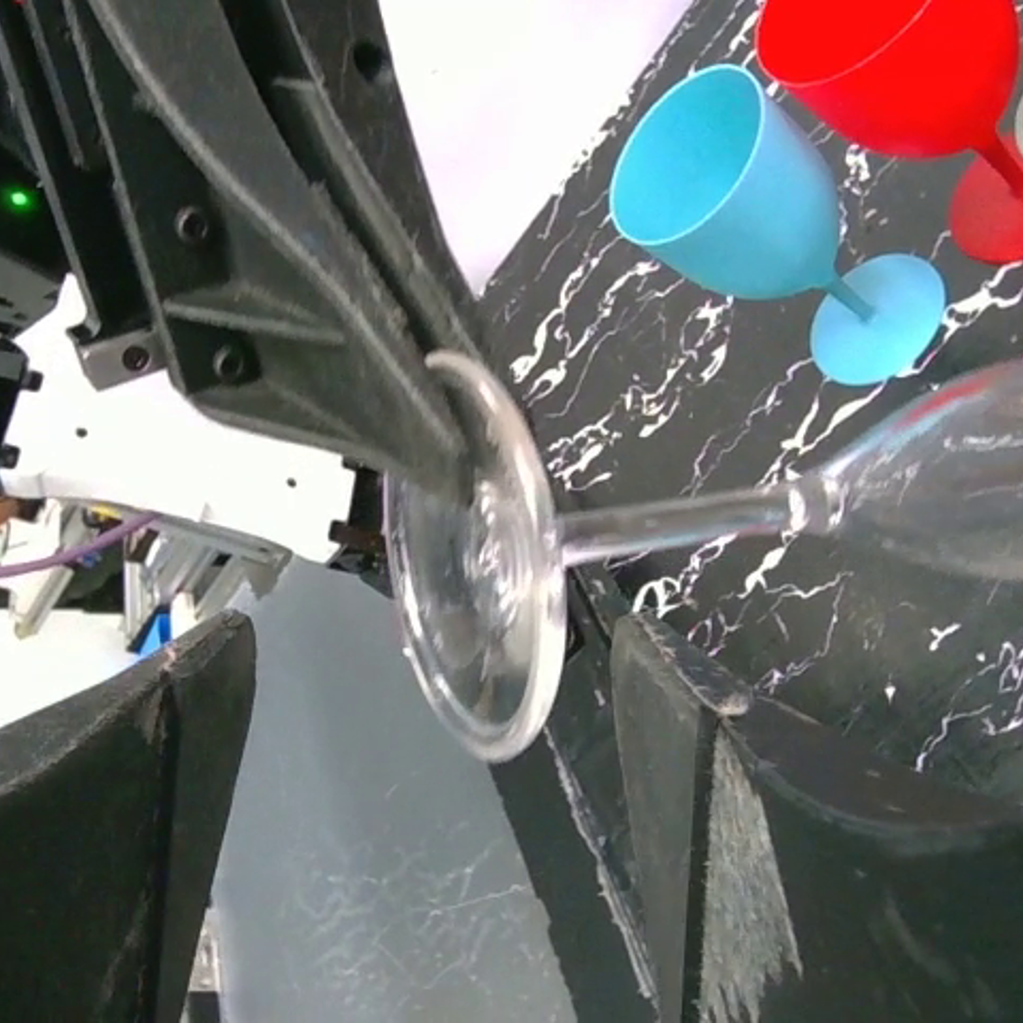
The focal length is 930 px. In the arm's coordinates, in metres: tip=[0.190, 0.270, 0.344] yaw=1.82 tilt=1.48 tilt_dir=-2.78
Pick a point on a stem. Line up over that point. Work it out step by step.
Stem: at (604, 533)
Going straight down, the gripper lands at: (485, 649)
Offset right in the image ≈ 0.017 m
Offset up in the image ≈ 0.019 m
Image right, in the arm's axes = (cos(yaw), sin(yaw)) = (cos(1.82), sin(1.82)) = (-0.247, 0.969)
Image up, in the arm's axes = (-sin(yaw), cos(yaw)) = (-0.969, -0.247)
Move = offset right · image right + offset up · image up = 0.017 · (-0.247, 0.969) + 0.019 · (-0.969, -0.247) = (-0.023, 0.012) m
Goal = tip + move = (0.190, 0.270) + (-0.023, 0.012) = (0.167, 0.282) m
Length of the move = √((-0.023)² + 0.012²) = 0.026 m
Lined up before the move (within 0.02 m)? 0.026 ≥ 0.02, so no
